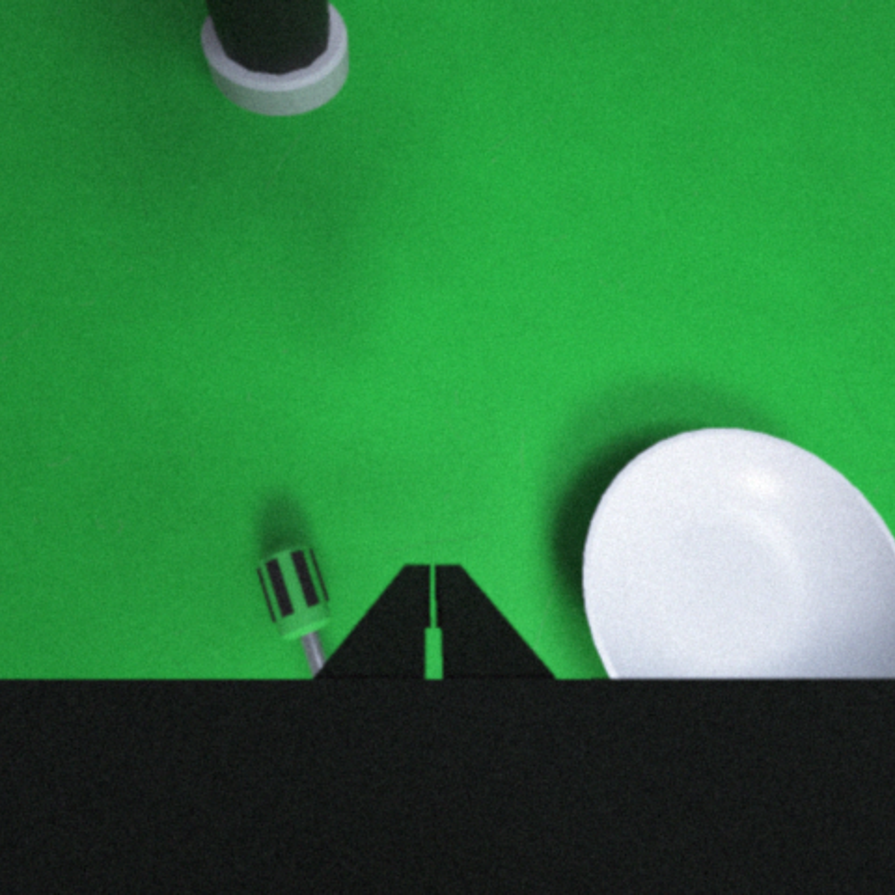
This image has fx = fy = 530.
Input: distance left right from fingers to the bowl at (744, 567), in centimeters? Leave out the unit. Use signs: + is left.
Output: -15.9
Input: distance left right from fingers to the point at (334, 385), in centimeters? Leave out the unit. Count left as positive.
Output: 5.3
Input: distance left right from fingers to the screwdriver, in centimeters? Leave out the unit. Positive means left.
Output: 5.9
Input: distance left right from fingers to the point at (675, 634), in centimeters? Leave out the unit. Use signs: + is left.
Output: -11.9
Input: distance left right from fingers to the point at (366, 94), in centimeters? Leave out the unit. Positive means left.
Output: 4.3
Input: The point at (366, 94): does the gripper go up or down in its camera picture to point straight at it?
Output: up
